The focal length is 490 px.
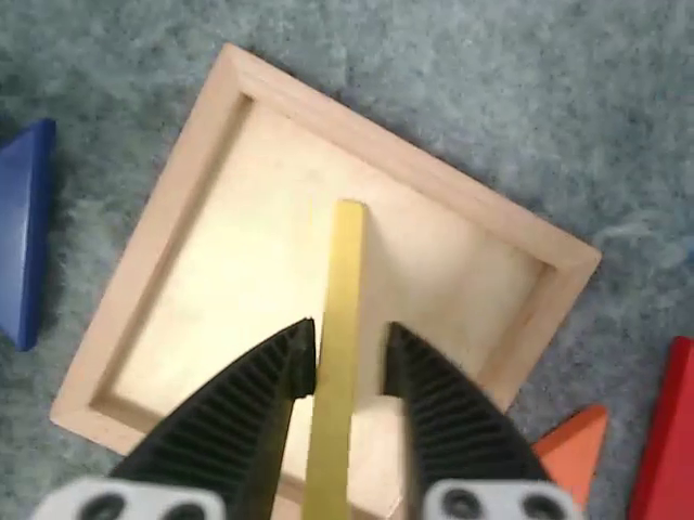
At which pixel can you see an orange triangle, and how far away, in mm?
(574,449), 161 mm

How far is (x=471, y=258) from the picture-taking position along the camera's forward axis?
15.4 cm

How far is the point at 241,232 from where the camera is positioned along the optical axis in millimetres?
153

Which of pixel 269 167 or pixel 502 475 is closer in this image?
pixel 502 475

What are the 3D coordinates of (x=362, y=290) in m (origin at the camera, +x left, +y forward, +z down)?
(-0.007, 0.156, 0.012)

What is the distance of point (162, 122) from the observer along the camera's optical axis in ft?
0.504

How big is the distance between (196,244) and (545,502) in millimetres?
116

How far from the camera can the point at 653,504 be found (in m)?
0.166

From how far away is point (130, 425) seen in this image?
0.510 feet

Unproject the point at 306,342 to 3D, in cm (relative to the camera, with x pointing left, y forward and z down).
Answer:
(0.9, 11.8, 2.1)

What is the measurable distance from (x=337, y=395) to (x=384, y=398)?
4.4cm

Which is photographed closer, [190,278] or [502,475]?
[502,475]

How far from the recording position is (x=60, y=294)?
161 mm

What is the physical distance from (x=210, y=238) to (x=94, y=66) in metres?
0.064

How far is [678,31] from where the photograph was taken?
0.484ft

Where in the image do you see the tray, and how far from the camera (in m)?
(411,164), 0.144 m

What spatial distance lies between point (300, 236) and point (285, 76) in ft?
0.154

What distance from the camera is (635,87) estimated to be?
0.492ft

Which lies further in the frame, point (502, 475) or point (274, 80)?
point (274, 80)
